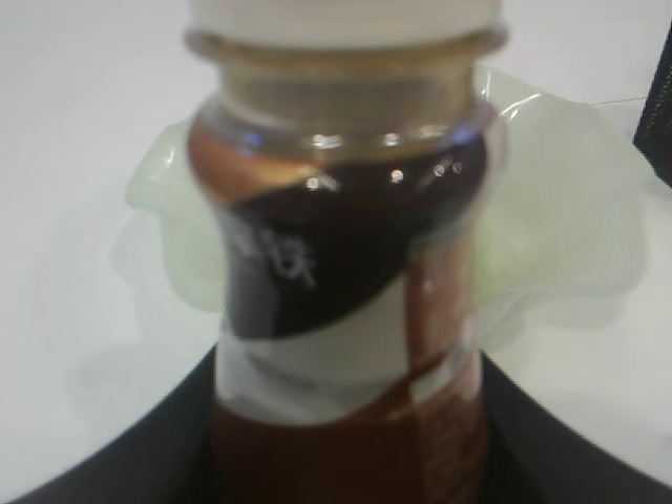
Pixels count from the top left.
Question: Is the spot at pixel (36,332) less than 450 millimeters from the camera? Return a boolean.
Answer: true

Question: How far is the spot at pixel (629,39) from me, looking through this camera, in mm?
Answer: About 495 millimeters from the camera.

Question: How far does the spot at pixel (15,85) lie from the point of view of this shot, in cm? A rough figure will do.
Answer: Its depth is about 47 centimeters.

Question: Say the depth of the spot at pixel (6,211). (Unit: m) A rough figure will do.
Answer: It's roughly 0.31 meters from the lens.

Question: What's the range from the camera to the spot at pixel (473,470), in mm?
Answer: Estimated at 93 millimeters.

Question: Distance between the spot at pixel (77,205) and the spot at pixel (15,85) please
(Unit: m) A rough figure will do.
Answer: About 0.24 meters, straight-line.

